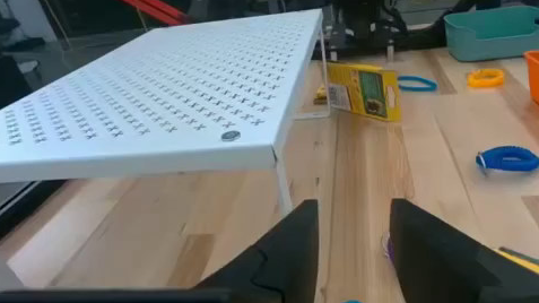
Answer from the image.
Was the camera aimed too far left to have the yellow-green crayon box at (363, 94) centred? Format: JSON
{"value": "yes"}

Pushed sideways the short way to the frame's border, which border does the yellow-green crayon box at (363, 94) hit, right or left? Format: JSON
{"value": "right"}

